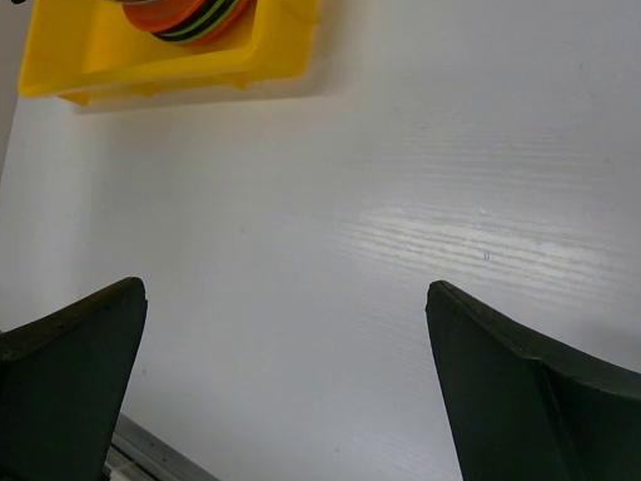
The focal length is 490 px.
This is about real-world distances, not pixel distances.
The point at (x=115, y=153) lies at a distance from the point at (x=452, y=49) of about 356mm.
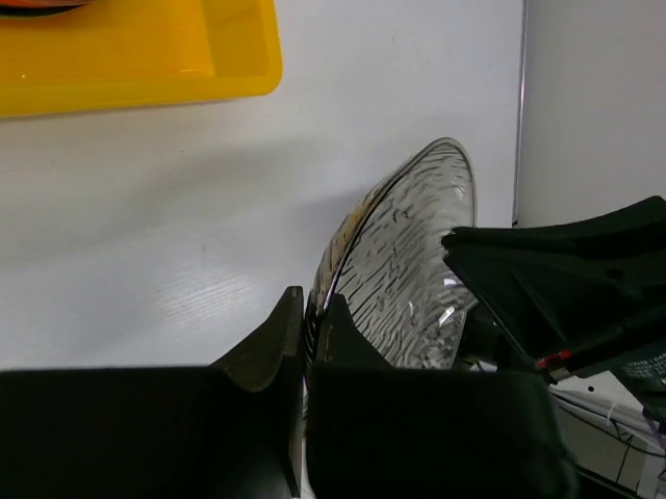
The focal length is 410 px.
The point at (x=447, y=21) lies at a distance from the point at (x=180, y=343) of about 462mm.
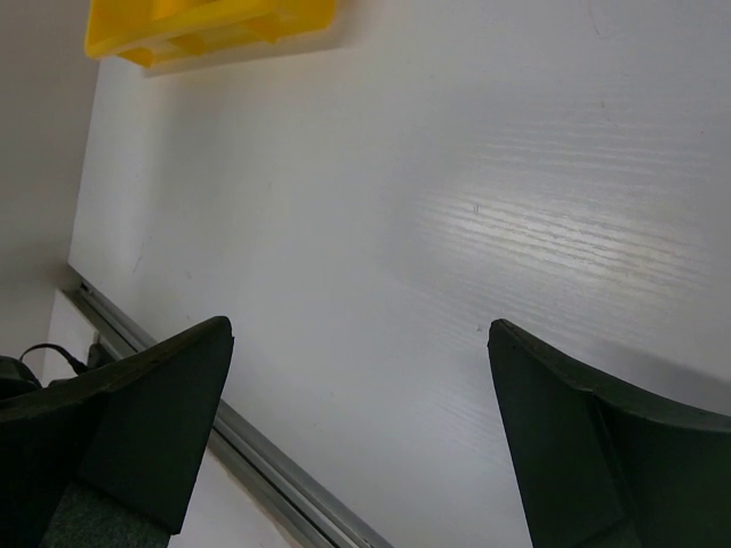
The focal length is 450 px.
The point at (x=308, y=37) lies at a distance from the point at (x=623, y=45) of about 229mm.
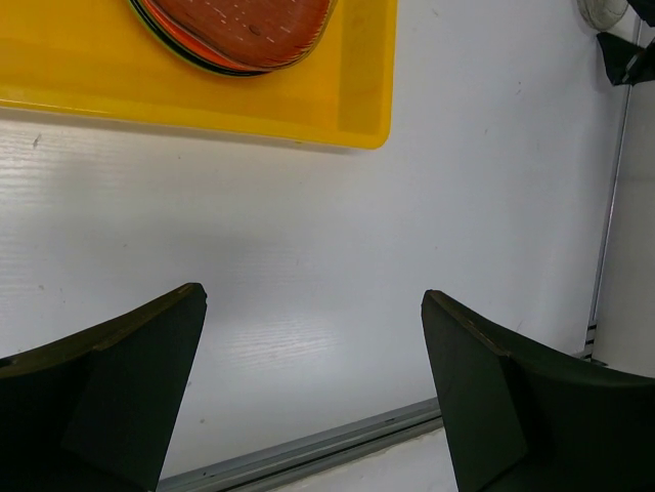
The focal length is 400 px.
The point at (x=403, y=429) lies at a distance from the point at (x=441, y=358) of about 419mm.
